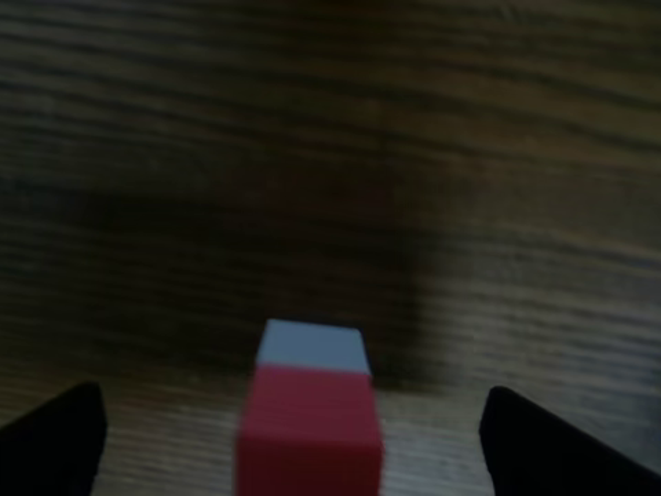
ok so the spot at pixel column 534, row 61 and the red cube at column 310, row 438, which one is further away from the camera in this shot
=> spot at pixel column 534, row 61
Please report the distance between the lens and the pale grey cube at column 314, row 347. Use centimeters. Leave out the unit.
=> 11.0
In the actual world, the spot at pixel column 351, row 44 is how far from the red cube at column 310, row 438, in centimeters? Leave out the unit.
=> 9.3
I want to know how far the pale grey cube at column 314, row 347 is from the spot at pixel column 318, row 76. Use centimeters. Leave out the unit.
=> 6.9
What distance is the spot at pixel column 355, row 55 from the camera at, in centimeters? Leave out the unit.
=> 11.5
Is the spot at pixel column 114, row 155 in excess of 7 centimeters from the lens?
=> Yes.
Say the depth of the spot at pixel column 351, row 44. Use centimeters. Leave out the unit.
=> 11.5
Along the viewing direction, how far away is the spot at pixel column 625, row 290, in centimeters? Leave out the unit.
=> 12.8
